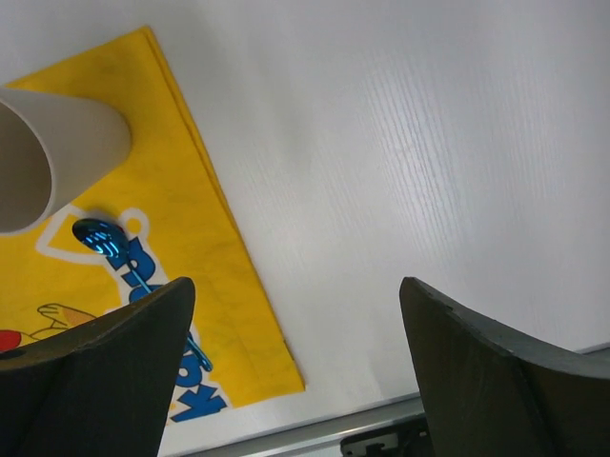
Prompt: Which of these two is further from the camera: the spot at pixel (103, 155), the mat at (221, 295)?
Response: The mat at (221, 295)

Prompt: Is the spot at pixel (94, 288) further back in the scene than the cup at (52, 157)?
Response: Yes

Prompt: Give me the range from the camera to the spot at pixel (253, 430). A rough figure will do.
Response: Approximately 45 centimetres

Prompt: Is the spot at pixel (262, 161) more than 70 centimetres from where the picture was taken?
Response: No

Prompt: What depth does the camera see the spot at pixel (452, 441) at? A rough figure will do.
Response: Approximately 10 centimetres

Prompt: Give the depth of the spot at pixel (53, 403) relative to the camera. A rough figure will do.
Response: Approximately 6 centimetres

